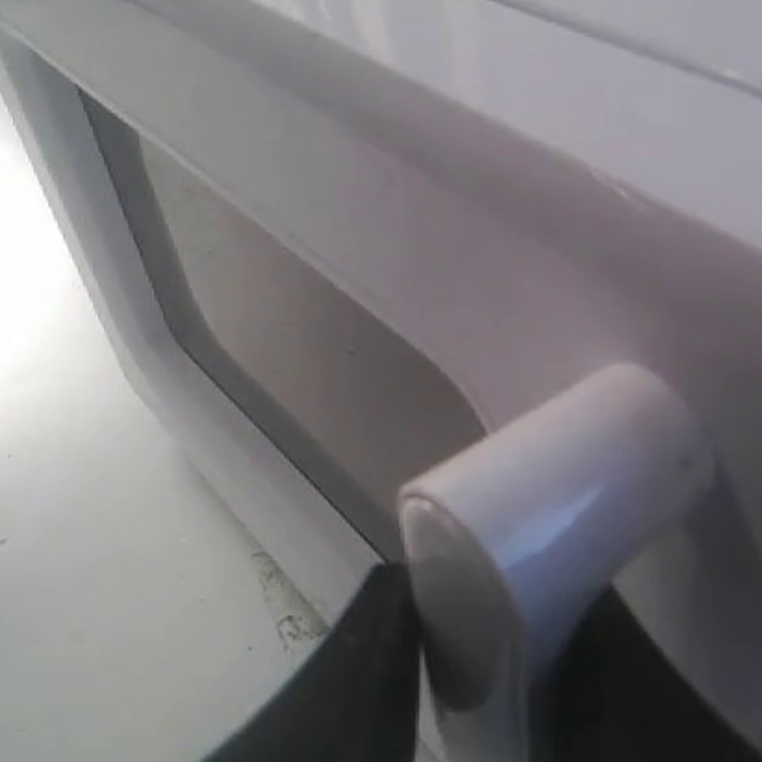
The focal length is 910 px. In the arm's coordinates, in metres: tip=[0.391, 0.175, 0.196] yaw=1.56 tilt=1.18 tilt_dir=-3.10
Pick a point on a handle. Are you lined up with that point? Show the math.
Handle: pixel (520, 529)
Going straight down, the gripper lands at: (479, 642)
Gap right in the image ≈ 0.007 m
Gap up in the image ≈ -0.008 m (measured in the arm's xy plane; from this camera angle, the point appears above the landing spot)
Image right, in the arm's axes = (cos(yaw), sin(yaw)) = (cos(1.56), sin(1.56)) = (0.011, 1.000)
Image up, in the arm's axes = (-sin(yaw), cos(yaw)) = (-1.000, 0.011)
Move = gap right × image right + gap up × image up = 0.007 × (0.011, 1.000) + (-0.008) × (-1.000, 0.011) = (0.008, 0.007) m
New position = tip + move = (0.391, 0.175) + (0.008, 0.007) = (0.399, 0.182) m
Distance to move = √(0.008² + 0.007²) = 0.011 m
Lined up (within 0.02 m)? 0.011 < 0.02, so yes
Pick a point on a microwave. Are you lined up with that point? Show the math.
Microwave: pixel (388, 234)
Going straight down, the gripper lands at: (479, 642)
Gap right in the image ≈ -0.013 m
Gap up in the image ≈ 0.059 m
Image right, in the arm's axes = (cos(yaw), sin(yaw)) = (cos(1.56), sin(1.56)) = (0.011, 1.000)
Image up, in the arm's axes = (-sin(yaw), cos(yaw)) = (-1.000, 0.011)
Move = gap right × image right + gap up × image up = -0.013 × (0.011, 1.000) + 0.059 × (-1.000, 0.011) = (-0.059, -0.012) m
New position = tip + move = (0.391, 0.175) + (-0.059, -0.012) = (0.332, 0.163) m
Distance to move = √((-0.059)² + (-0.012)²) = 0.060 m
Lined up (within 0.02 m)? 0.060 ≥ 0.02, so no
